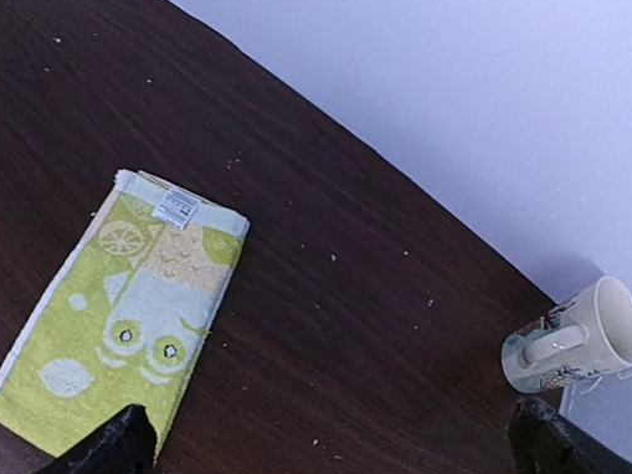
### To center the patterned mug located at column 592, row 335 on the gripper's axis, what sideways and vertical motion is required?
The gripper should go 0.226 meters right and 0.134 meters down.

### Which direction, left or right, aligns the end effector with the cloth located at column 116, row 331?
It's left for the cloth located at column 116, row 331.

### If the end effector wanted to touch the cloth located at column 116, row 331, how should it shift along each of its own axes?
The TCP reaches the cloth located at column 116, row 331 after a tool-frame translation of 0.158 meters left, 0.107 meters down and 0.152 meters forward.

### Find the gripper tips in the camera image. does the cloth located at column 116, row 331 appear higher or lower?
In the camera image, the cloth located at column 116, row 331 appears higher than the gripper tips.

